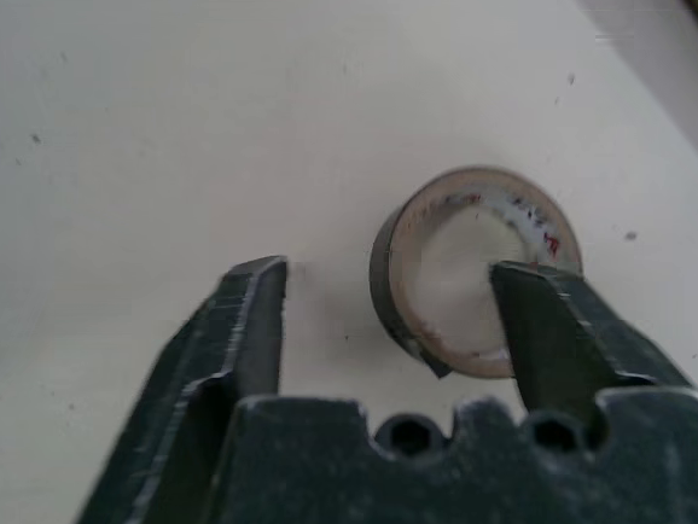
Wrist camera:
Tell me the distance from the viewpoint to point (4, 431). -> 102 millimetres
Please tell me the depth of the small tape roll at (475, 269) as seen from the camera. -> 123 millimetres
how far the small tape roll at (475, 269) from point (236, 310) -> 69 millimetres
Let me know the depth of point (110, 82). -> 117 millimetres
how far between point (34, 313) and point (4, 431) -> 25 millimetres
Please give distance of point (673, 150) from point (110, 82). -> 173 millimetres
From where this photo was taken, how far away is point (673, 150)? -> 157 millimetres
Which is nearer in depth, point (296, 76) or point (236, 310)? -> point (236, 310)
